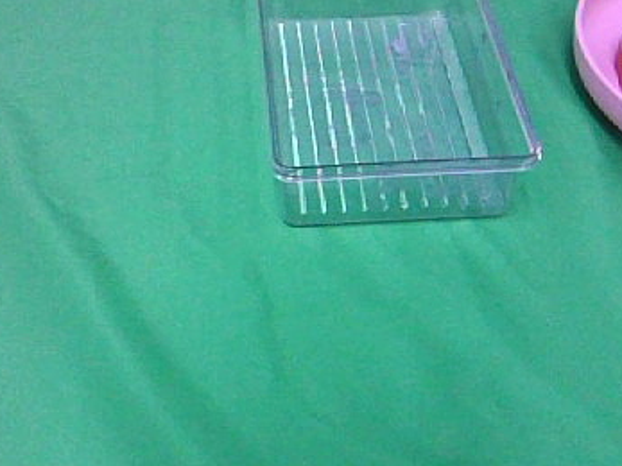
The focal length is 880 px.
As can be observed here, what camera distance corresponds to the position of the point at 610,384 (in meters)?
0.414

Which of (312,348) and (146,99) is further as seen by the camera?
(146,99)

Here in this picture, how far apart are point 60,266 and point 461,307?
20.0 cm

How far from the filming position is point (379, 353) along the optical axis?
1.369 ft

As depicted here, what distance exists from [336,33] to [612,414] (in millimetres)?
289

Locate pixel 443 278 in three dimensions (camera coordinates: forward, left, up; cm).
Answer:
(44.6, -6.6, -2.3)

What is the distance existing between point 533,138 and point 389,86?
117 mm

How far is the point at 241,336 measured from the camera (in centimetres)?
42.0

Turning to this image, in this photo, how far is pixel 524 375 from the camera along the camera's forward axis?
41.4cm

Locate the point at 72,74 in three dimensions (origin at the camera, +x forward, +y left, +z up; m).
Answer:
(0.530, 0.144, 0.096)

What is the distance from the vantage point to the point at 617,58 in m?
0.535

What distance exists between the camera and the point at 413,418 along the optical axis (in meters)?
0.398

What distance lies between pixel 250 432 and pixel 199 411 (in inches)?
0.97

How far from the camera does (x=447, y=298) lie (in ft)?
1.442

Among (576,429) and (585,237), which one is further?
(585,237)

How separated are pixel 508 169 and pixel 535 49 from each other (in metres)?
0.158

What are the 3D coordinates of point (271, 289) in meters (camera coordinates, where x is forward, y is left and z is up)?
(0.438, 0.020, -0.028)

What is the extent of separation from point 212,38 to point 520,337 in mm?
270

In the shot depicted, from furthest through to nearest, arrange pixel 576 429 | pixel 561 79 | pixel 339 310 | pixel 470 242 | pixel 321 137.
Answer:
pixel 561 79 > pixel 321 137 > pixel 470 242 > pixel 339 310 > pixel 576 429

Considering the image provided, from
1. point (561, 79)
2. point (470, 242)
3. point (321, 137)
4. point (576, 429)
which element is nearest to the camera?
point (576, 429)

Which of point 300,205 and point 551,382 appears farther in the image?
point 300,205

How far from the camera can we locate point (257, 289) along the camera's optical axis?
0.437m

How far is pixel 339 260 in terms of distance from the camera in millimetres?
451
